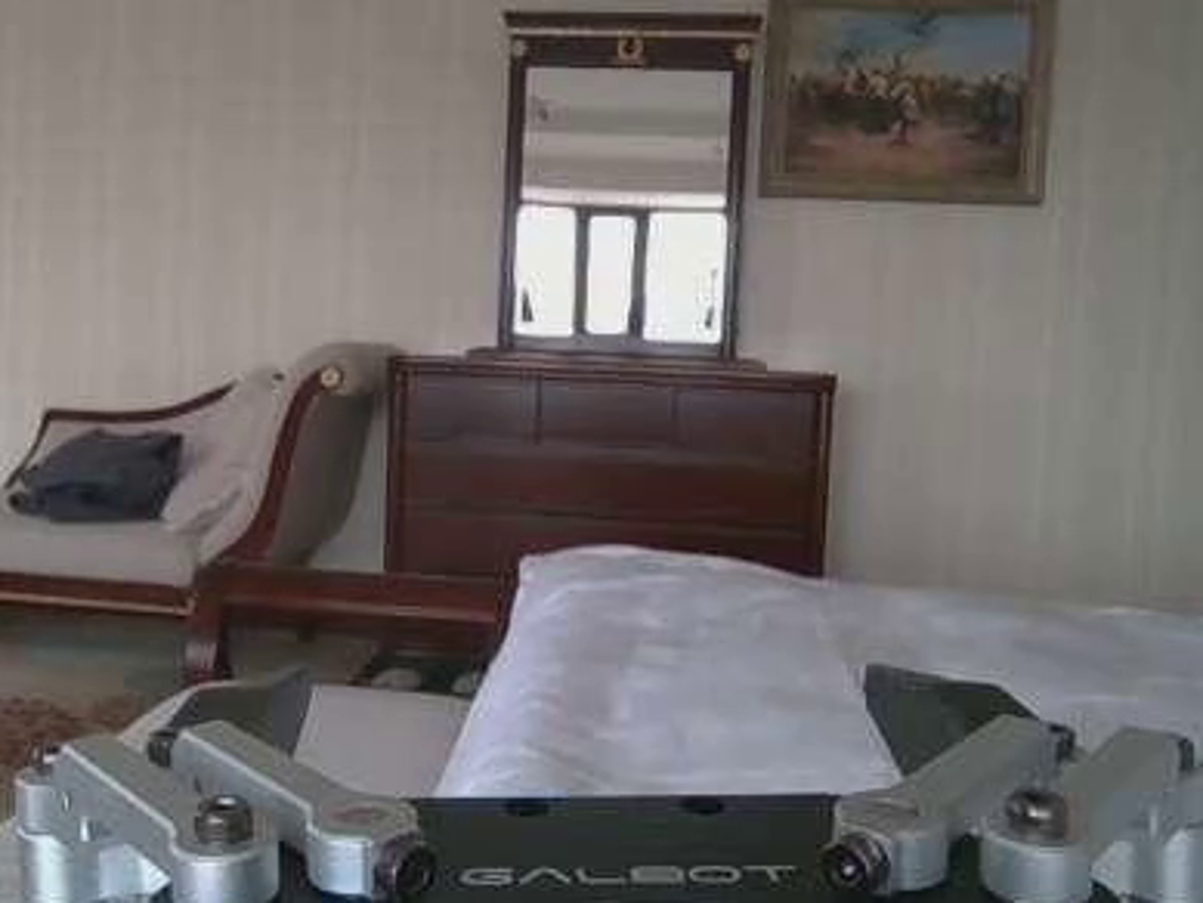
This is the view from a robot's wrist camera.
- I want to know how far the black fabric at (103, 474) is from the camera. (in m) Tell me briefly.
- Maybe 3.27 meters.
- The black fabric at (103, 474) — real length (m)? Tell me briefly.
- Roughly 0.44 meters at its longest.
